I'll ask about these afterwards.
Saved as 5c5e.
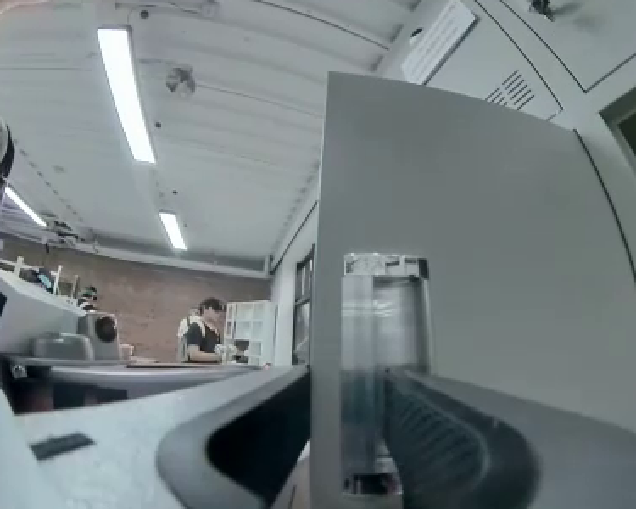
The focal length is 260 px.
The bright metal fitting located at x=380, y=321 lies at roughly 0.11 m from the camera.
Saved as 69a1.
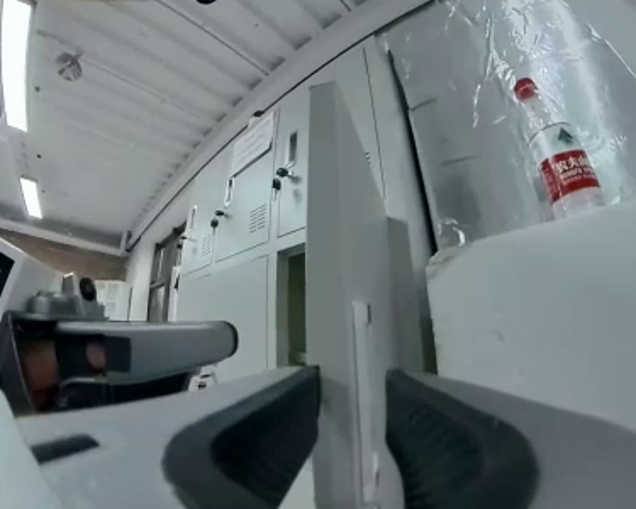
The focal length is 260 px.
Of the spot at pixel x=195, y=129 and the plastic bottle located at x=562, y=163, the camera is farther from the spot at pixel x=195, y=129.
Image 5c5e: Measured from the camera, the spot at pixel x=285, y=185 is 2.87 m away.
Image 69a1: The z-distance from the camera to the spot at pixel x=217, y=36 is 1.30 m.
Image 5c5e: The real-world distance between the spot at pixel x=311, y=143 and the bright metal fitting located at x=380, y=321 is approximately 2.35 m.
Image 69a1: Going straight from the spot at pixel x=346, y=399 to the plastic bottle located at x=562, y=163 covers 0.32 m.
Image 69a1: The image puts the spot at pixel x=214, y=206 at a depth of 0.83 m.
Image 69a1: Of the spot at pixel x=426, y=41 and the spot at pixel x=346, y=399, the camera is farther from the spot at pixel x=426, y=41.
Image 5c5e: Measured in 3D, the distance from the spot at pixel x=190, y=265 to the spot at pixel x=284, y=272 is 1.81 m.
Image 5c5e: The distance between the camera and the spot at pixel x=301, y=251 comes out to 4.10 m.
